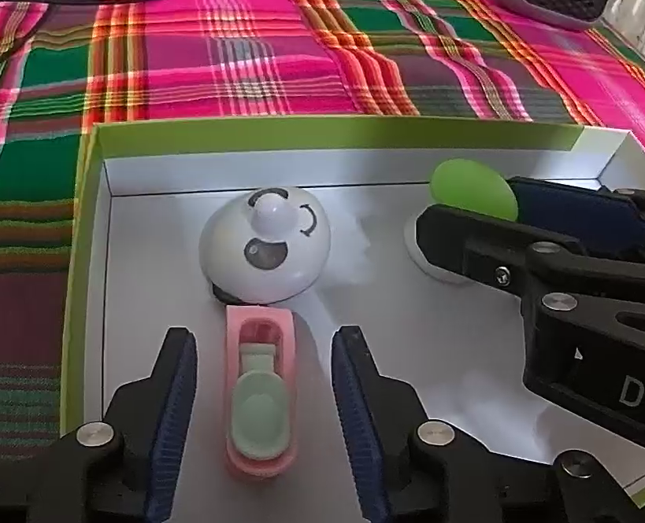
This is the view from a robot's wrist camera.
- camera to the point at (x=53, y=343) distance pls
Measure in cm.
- 13.0 cm
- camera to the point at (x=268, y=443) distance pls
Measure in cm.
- 10.7 cm
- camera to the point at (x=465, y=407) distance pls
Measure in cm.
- 14.5 cm
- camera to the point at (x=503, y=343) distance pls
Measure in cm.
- 16.1 cm
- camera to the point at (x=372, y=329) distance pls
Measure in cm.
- 15.5 cm
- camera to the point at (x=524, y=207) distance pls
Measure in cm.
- 16.1 cm
